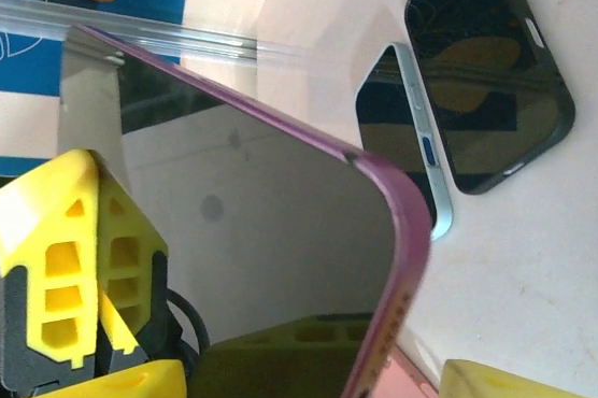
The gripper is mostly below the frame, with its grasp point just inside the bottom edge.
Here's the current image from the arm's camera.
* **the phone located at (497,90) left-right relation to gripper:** Right.
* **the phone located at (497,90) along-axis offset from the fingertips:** 0.155 m.
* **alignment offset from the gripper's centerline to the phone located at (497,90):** Right: 0.094 m, then up: 0.040 m.
